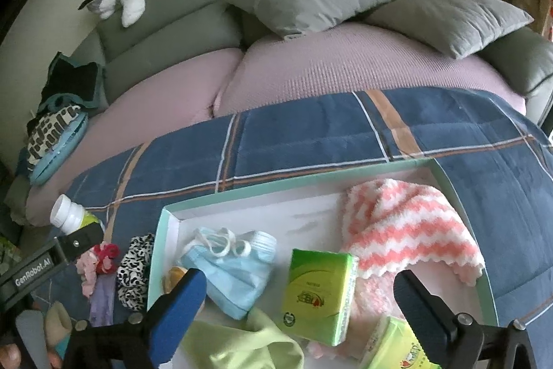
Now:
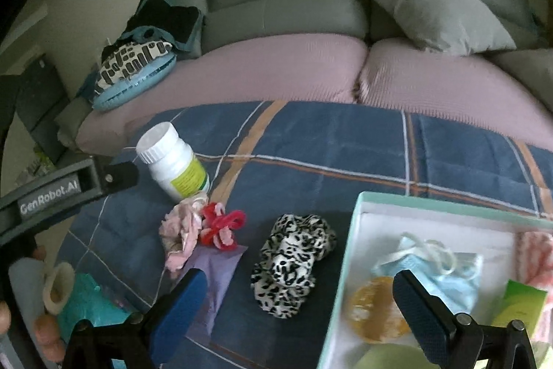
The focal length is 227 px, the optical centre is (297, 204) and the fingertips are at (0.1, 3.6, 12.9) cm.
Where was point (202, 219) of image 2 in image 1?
[96, 256]
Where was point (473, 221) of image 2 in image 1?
[274, 197]
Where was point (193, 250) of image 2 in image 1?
[96, 278]
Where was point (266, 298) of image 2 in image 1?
[122, 297]
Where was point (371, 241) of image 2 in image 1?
[183, 241]
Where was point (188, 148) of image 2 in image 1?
[80, 208]
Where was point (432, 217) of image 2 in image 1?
[231, 207]
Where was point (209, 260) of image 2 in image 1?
[103, 282]
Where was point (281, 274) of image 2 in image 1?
[122, 279]
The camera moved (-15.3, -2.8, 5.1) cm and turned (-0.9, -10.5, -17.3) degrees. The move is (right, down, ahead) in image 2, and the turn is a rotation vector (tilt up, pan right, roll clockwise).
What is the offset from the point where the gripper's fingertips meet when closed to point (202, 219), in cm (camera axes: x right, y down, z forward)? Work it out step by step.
In image 1: (96, 256)
Lens distortion: too large to triangulate
Depth ~ 22.0 cm
Right of the camera ~ -9.8 cm
Down from the camera ~ 1.6 cm
From the fingertips = (right, down, depth) - fingertips = (-9.8, 1.6, 22.0) - (0.1, 3.6, 12.9) = (-9.9, -2.0, 9.1) cm
Would closing now pinch that exact spot? no
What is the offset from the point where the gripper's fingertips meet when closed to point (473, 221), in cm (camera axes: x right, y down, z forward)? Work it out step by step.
In image 1: (274, 197)
Lens distortion: too large to triangulate
Depth ~ 17.1 cm
Right of the camera ~ 17.0 cm
Down from the camera ~ 1.7 cm
From the fingertips = (right, down, depth) - fingertips = (17.0, 1.7, 17.1) - (0.1, 3.6, 12.9) = (16.9, -1.9, 4.2) cm
Would closing now pinch that exact spot? no
